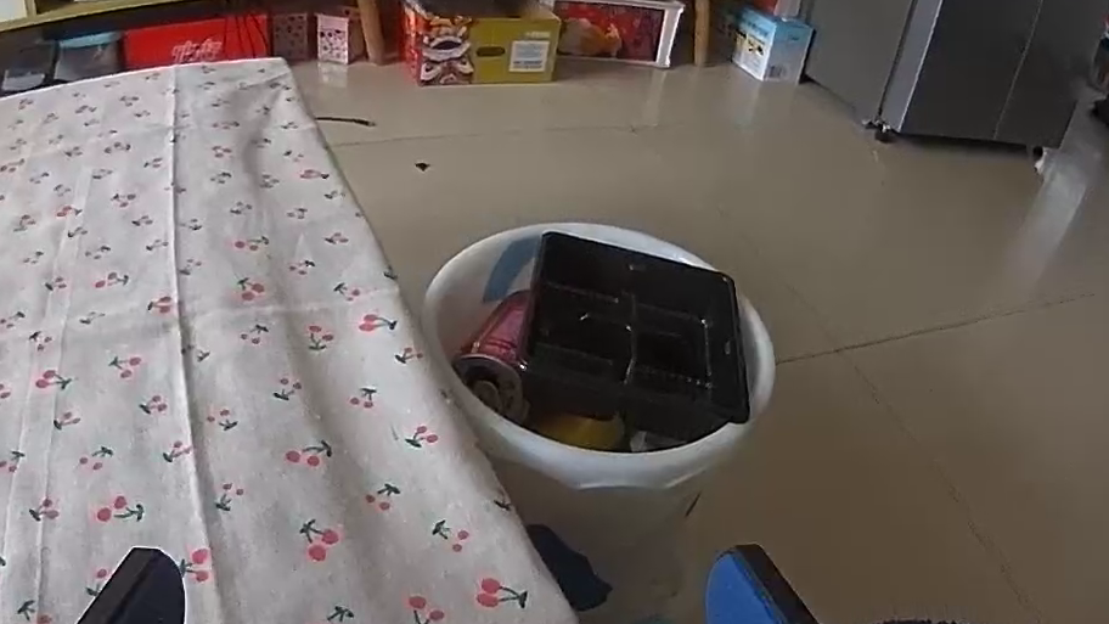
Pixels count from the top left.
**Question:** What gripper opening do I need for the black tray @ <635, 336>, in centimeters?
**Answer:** roughly 11 cm

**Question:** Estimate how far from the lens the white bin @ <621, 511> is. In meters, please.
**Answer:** roughly 0.35 m

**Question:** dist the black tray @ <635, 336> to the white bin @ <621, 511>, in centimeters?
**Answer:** roughly 9 cm

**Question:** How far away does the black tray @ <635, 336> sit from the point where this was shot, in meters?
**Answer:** roughly 0.37 m

